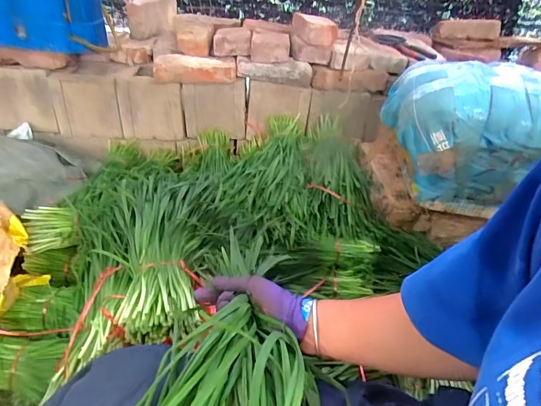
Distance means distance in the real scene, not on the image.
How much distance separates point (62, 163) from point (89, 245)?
50.9 cm

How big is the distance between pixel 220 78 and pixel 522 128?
815 millimetres

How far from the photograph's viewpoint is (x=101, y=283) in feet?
2.225

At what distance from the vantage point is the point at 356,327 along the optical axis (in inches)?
16.39

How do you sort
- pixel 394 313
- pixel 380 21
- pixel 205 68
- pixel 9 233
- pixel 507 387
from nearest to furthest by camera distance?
1. pixel 507 387
2. pixel 394 313
3. pixel 9 233
4. pixel 205 68
5. pixel 380 21

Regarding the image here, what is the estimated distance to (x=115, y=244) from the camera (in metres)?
0.739

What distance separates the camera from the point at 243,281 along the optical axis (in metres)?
0.483

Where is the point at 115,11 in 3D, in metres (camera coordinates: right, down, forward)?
(-0.678, -0.838, 1.695)

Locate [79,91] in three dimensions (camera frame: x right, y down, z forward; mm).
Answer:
(-594, -346, 1205)

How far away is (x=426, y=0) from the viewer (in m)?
1.423

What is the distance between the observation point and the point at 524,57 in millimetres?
1547

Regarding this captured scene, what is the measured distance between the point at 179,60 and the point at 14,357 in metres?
0.863

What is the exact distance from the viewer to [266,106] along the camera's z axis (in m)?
1.247

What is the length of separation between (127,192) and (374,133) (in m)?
0.781

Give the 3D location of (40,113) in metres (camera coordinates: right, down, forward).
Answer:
(-0.757, -0.296, 1.279)

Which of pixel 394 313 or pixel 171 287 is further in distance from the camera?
pixel 171 287

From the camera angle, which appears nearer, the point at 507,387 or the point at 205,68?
the point at 507,387

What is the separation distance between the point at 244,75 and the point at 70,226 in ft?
2.217

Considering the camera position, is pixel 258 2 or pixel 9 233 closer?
pixel 9 233

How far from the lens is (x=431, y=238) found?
3.557 feet

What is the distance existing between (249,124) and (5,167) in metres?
0.714

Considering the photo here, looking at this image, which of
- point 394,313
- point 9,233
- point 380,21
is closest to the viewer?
point 394,313

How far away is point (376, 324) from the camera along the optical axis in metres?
0.410
